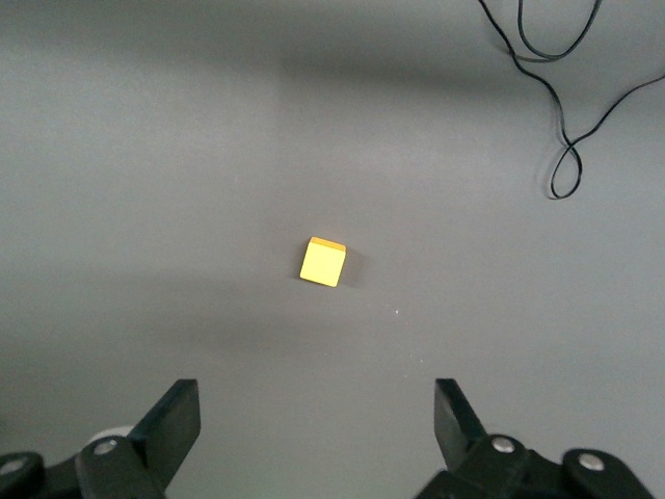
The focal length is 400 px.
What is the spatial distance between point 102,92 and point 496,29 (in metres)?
0.540

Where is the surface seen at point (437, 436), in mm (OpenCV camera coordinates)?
(37, 66, 142)

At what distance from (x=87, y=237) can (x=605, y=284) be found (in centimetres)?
76.0

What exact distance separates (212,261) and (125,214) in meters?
0.141

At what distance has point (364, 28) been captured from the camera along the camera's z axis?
53.2cm

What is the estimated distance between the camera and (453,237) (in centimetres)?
57.5

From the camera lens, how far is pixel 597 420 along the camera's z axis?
0.620 metres

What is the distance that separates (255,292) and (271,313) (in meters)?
0.040

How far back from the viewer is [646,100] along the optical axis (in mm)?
542

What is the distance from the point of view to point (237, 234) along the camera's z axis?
0.578 metres

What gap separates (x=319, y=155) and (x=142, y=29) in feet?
0.948

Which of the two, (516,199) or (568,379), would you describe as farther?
(568,379)

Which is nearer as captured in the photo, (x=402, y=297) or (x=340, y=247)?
(x=340, y=247)

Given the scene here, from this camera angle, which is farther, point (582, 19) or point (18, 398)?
point (18, 398)

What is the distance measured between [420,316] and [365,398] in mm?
155

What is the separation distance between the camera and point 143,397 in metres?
0.622

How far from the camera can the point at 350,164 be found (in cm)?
56.0

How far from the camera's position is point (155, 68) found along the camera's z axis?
1.779ft

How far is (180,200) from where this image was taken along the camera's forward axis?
1.873 ft

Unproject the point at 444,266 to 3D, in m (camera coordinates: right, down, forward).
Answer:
(0.158, 0.023, 0.582)

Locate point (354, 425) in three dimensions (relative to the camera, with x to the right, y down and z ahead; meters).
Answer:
(0.031, 0.273, 0.626)
